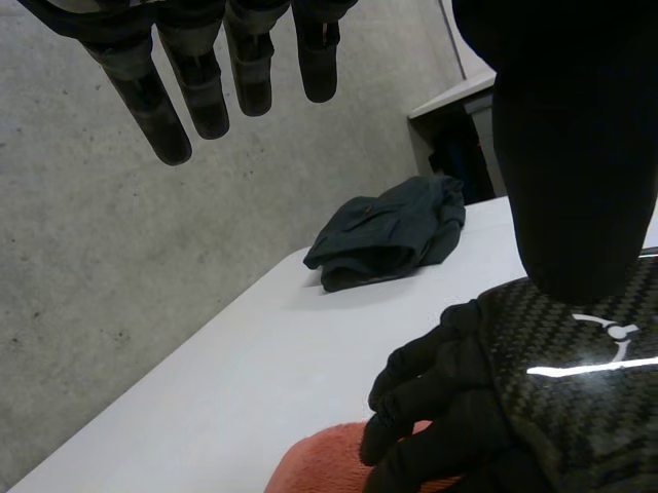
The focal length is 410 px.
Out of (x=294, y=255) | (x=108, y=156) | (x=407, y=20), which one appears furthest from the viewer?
(x=407, y=20)

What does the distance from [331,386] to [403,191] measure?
0.354m

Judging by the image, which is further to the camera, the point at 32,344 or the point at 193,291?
the point at 193,291

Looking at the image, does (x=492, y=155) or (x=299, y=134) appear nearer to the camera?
(x=299, y=134)

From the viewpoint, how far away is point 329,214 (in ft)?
3.708

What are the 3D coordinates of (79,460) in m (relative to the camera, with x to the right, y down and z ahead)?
(-0.299, 0.252, 0.477)

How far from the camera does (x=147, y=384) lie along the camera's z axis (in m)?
0.603

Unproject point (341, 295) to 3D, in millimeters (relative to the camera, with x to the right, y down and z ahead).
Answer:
(17, 66, 590)

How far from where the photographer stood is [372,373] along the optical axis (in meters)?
0.385

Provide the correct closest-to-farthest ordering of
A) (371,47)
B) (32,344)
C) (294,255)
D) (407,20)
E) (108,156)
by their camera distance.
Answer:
(32,344)
(108,156)
(294,255)
(371,47)
(407,20)

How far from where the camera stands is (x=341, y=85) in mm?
1304

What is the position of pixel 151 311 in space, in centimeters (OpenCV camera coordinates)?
(-29.9, 10.4, 67.4)

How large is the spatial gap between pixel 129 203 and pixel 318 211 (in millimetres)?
518

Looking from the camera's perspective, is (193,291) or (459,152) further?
(459,152)

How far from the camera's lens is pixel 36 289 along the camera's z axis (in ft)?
1.804

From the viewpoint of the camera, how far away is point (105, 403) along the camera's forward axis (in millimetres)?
592

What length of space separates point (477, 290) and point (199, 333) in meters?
0.490

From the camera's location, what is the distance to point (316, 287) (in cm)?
66.8

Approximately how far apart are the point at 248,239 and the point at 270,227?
79 mm

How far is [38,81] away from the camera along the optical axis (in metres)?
0.598

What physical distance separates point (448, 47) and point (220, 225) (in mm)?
2163

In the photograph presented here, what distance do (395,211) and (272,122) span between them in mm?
530

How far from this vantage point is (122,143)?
0.686 meters
